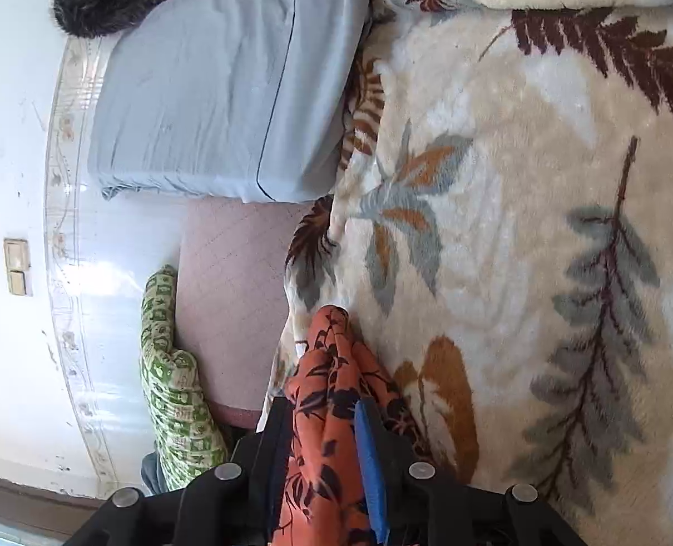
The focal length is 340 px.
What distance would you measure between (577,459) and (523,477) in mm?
33

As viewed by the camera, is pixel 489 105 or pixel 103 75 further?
pixel 103 75

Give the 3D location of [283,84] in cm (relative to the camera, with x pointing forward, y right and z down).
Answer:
(28.3, -4.6, -17.9)

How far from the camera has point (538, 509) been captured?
58 millimetres

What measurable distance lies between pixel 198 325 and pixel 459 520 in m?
0.563

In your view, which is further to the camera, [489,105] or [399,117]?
[399,117]

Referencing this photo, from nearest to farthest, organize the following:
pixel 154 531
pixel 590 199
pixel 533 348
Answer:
1. pixel 154 531
2. pixel 590 199
3. pixel 533 348

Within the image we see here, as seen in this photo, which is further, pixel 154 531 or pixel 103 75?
pixel 103 75

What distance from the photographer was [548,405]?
129 millimetres

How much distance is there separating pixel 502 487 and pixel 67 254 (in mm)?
939

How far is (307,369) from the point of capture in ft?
0.826

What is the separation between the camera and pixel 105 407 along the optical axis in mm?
874

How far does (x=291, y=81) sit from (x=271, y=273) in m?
0.292

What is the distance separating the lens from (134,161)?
1.342 feet

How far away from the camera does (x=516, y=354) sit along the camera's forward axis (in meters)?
0.154

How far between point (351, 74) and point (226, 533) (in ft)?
1.180

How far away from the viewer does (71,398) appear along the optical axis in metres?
0.821

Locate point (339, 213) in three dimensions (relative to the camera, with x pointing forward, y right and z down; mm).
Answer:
(356, 3, -63)

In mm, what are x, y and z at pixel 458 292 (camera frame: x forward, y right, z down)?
(202, 75, 11)

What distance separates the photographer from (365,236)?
11.59 inches

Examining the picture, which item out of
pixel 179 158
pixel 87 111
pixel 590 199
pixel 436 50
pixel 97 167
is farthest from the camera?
pixel 87 111

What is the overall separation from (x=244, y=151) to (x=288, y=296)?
0.164 m

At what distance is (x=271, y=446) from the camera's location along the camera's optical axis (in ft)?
0.298
